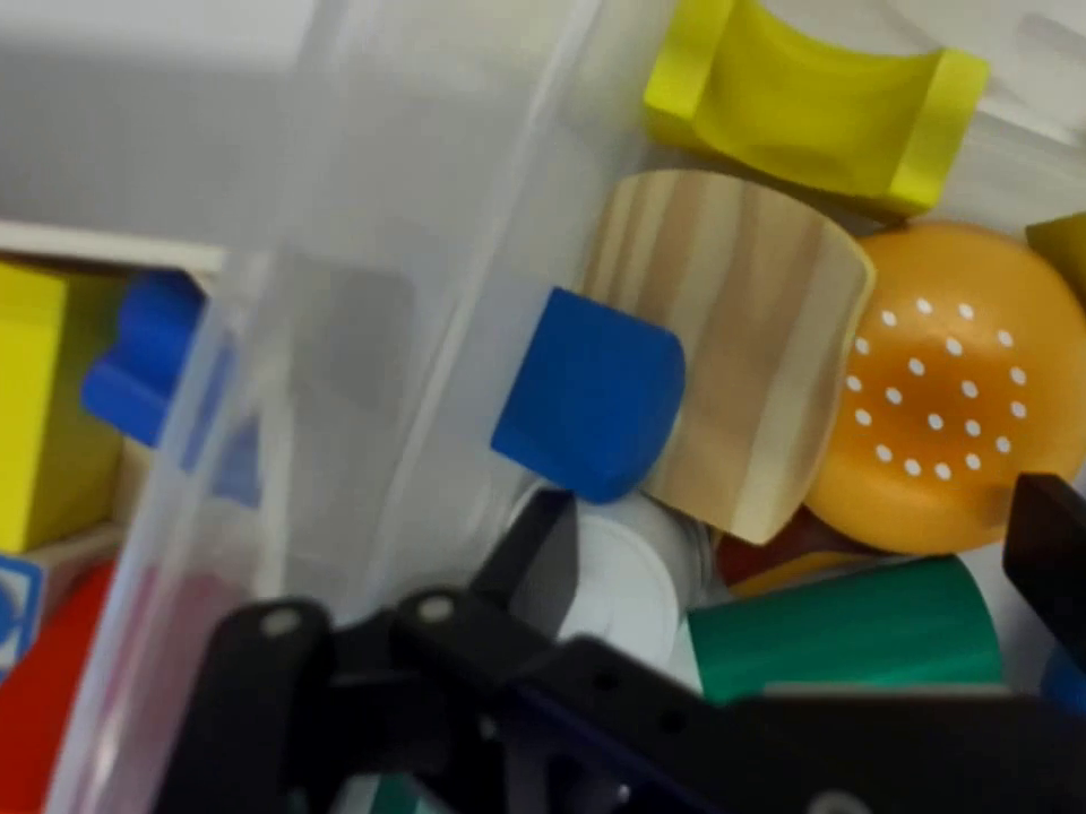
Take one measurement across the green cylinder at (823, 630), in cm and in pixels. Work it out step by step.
Physical size ~ 5.9 cm
Edges: (693, 640), (990, 619)
Apparent size = sqrt((990 - 693)**2 + (640 - 619)**2) = 298 px
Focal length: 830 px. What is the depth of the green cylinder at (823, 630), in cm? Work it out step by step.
Distance = focal length * physical size / apparent size = 830 * 5.9 / 298 = 16.4 cm
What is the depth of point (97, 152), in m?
0.201
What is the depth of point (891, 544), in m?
0.174
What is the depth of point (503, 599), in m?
0.114
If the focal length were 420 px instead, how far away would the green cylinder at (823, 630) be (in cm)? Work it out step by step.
Distance = focal length * physical size / apparent size = 420 * 5.9 / 298 = 8.3 cm
